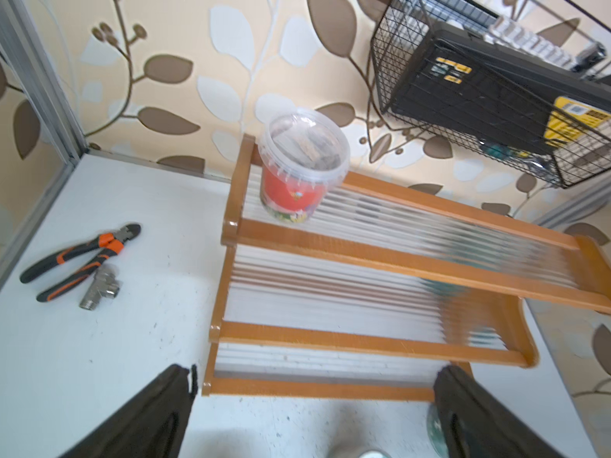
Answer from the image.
need the TCP aimed at the red label, camera frame up or down?
Judging by the wrist camera, the tool tip reaches alignment with the red label by moving up.
how far ahead of the gripper tips is the metal fitting along its axis
In the pointing direction, the distance still to close between the jaws and the metal fitting is 25.2 centimeters.
how much further forward from fingertips to the red label
Measured along the approach axis, the fingertips are short of the red label by 12.2 centimeters.
Which way must you shift to be aligned with the red label: left or right?
With the gripper as reference, the red label sits to the left.
The metal fitting, relative to the gripper: left side or right side?
With the gripper as reference, the metal fitting sits to the left.
